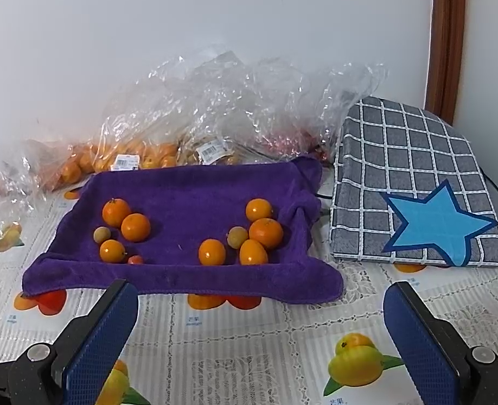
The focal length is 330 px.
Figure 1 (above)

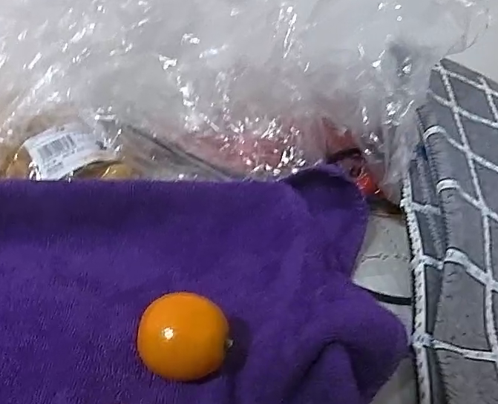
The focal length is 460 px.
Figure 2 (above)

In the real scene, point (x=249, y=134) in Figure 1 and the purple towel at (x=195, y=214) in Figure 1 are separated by 173 millimetres, point to point.
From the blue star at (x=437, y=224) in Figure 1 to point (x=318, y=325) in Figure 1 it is 208 millimetres.
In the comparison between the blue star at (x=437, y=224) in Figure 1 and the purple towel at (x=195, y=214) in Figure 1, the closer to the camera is the blue star.
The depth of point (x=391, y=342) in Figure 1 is 292 millimetres.
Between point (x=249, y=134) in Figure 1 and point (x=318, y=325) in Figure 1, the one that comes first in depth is point (x=318, y=325) in Figure 1.
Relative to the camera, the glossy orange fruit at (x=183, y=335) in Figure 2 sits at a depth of 154 millimetres.
